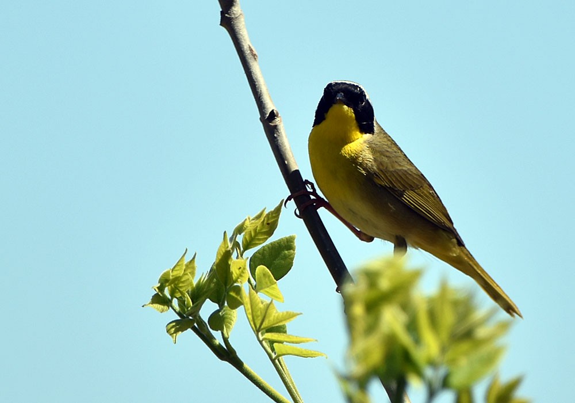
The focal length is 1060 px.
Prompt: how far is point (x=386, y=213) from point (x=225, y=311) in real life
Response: 7.5 inches

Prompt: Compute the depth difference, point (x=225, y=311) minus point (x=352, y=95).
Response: -7.3 inches

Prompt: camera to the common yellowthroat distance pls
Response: 16.4 inches

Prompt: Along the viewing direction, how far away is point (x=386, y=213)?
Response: 16.4 inches

